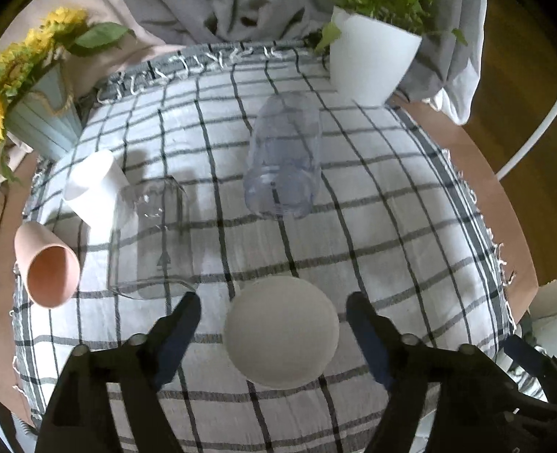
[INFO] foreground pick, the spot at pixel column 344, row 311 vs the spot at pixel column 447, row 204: the spot at pixel column 344, row 311
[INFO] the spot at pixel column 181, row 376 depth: 5.7 inches
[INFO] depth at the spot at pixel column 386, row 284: 7.5 inches
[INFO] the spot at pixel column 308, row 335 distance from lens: 3.5 inches
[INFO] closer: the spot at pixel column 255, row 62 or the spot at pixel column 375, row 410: the spot at pixel column 375, row 410
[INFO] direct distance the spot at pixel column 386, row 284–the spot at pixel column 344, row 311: 2.0 inches
